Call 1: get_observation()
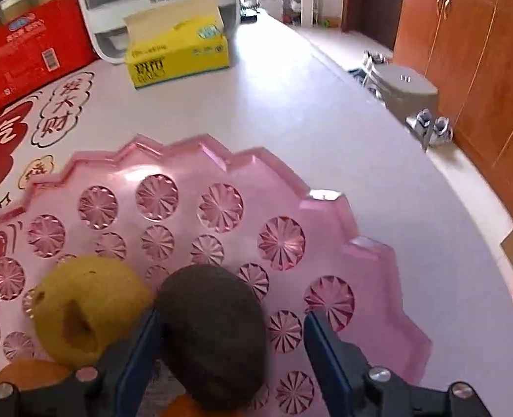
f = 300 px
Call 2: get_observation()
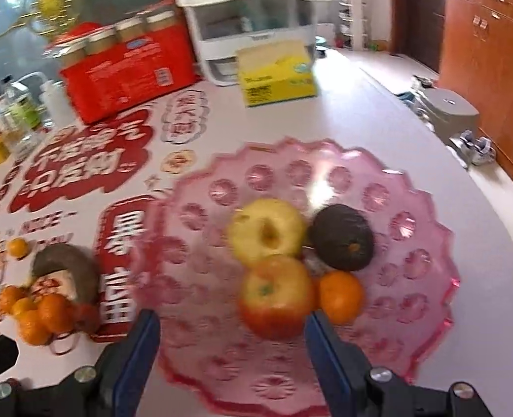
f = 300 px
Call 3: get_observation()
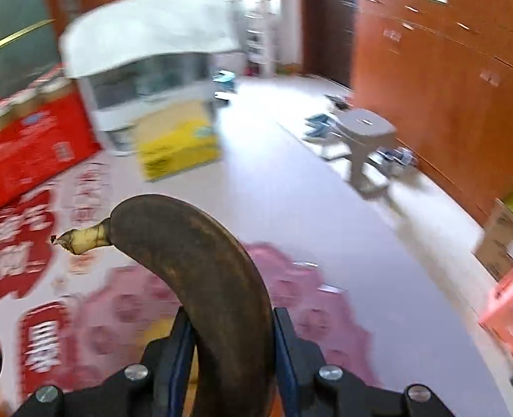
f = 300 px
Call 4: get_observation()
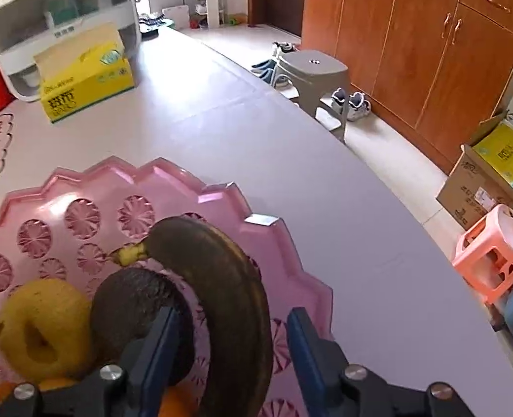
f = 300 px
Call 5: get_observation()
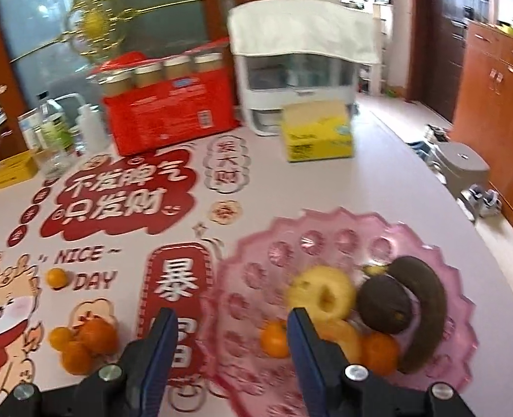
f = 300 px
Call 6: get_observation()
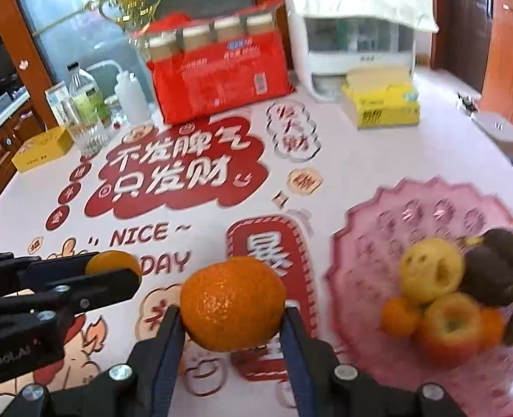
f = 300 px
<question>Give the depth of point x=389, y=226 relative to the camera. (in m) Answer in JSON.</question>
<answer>{"answer_m": 0.305}</answer>
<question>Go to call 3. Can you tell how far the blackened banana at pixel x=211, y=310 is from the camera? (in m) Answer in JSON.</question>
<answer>{"answer_m": 0.097}</answer>
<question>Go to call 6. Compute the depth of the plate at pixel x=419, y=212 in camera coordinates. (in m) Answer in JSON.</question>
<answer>{"answer_m": 0.310}</answer>
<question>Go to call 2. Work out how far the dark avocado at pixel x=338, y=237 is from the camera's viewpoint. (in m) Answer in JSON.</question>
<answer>{"answer_m": 0.235}</answer>
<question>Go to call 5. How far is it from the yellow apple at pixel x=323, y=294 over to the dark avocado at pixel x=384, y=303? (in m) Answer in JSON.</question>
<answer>{"answer_m": 0.062}</answer>
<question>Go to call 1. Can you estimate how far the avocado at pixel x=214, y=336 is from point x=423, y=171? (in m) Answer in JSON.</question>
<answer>{"answer_m": 0.254}</answer>
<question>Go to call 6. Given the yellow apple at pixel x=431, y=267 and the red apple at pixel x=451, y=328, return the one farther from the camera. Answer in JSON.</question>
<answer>{"answer": "yellow apple"}</answer>
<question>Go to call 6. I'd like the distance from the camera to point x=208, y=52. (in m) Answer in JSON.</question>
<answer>{"answer_m": 0.529}</answer>
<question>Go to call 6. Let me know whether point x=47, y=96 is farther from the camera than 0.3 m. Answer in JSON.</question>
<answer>{"answer": true}</answer>
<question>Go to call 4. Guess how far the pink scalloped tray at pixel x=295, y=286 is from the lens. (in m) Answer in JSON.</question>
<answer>{"answer_m": 0.146}</answer>
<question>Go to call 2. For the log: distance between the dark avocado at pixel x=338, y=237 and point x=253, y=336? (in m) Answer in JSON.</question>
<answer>{"answer_m": 0.109}</answer>
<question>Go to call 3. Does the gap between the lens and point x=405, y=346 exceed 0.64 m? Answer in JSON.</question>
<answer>{"answer": false}</answer>
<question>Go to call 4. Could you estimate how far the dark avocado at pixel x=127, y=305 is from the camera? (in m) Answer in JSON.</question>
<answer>{"answer_m": 0.134}</answer>
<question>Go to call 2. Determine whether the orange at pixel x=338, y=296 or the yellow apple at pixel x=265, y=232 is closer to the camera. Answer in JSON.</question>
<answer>{"answer": "orange"}</answer>
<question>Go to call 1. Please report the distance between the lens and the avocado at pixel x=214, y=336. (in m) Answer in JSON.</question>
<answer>{"answer_m": 0.110}</answer>
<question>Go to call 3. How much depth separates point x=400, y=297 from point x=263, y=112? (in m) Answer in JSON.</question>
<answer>{"answer_m": 0.344}</answer>
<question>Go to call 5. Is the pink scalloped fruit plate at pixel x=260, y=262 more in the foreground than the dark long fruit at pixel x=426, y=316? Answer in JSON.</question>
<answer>{"answer": false}</answer>
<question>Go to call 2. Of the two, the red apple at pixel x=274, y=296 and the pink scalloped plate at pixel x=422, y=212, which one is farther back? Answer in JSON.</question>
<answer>{"answer": "pink scalloped plate"}</answer>
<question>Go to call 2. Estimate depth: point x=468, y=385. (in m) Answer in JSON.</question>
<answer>{"answer_m": 0.062}</answer>
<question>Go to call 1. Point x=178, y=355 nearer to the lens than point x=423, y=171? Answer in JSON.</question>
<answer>{"answer": true}</answer>
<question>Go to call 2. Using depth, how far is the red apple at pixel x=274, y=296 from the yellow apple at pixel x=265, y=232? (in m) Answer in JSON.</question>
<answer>{"answer_m": 0.067}</answer>
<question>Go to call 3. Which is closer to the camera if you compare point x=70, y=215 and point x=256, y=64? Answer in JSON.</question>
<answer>{"answer": "point x=70, y=215"}</answer>
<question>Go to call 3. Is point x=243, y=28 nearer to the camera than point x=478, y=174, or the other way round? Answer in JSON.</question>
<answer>{"answer": "point x=478, y=174"}</answer>
